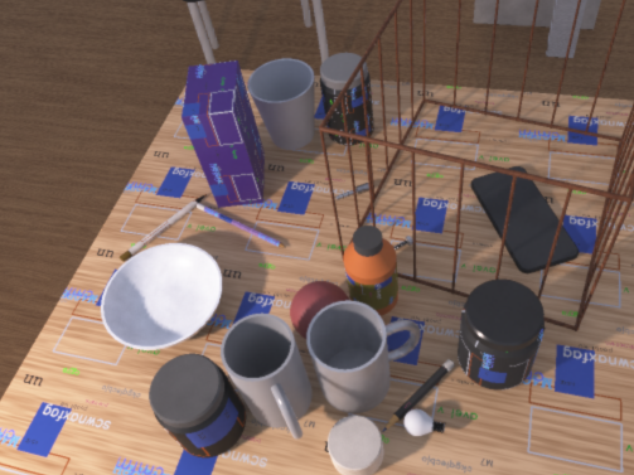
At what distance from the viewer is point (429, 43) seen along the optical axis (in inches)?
90.13

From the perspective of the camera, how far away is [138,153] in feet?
7.017

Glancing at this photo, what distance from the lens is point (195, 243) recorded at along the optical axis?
0.790 meters

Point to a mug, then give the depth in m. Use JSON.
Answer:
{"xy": [259, 358], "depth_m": 0.640}

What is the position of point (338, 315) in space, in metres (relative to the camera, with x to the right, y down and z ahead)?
(0.021, 0.077, 0.609)

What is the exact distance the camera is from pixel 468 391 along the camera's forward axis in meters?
0.627

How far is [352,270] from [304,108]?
27.2cm

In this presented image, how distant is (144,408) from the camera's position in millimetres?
665

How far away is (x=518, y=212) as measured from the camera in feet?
2.431

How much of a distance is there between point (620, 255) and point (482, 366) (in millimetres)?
242

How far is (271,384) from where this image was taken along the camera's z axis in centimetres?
55.2

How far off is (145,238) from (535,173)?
19.93 inches

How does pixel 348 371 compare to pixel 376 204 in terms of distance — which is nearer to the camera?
pixel 348 371

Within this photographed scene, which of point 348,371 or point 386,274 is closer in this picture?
point 348,371

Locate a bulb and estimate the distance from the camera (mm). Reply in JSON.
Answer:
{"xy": [421, 423], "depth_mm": 590}

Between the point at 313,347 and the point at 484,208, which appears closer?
the point at 313,347

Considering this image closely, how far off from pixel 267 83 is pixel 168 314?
34.2 centimetres

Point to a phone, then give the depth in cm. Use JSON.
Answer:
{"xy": [524, 221], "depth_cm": 73.2}

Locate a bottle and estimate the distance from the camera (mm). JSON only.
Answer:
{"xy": [372, 270], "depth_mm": 626}

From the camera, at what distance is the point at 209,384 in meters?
0.565

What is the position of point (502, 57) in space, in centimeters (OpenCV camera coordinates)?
(66.5, -64.7, 218.9)
